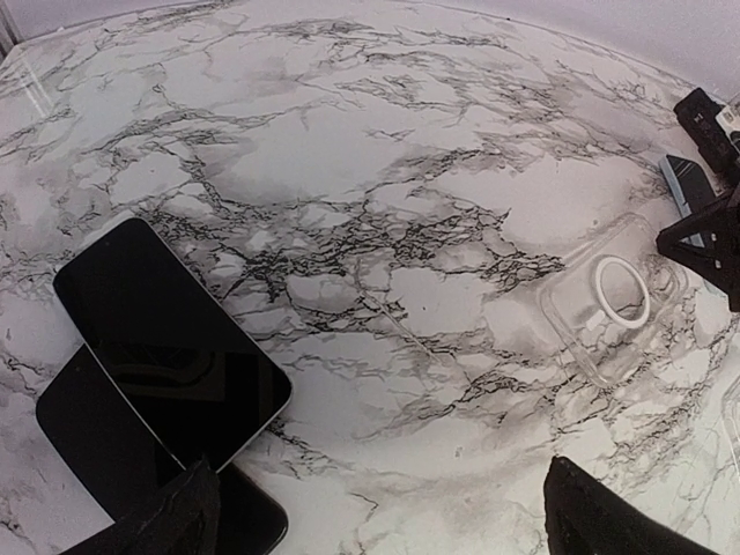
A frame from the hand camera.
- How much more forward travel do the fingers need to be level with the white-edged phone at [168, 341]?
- About 8.7 cm.
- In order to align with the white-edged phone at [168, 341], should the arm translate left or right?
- It's left for the white-edged phone at [168, 341].
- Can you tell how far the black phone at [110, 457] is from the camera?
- 15.5 cm from the camera.
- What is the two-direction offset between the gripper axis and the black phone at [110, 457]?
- Shift 13.8 cm to the left and 5.7 cm down.
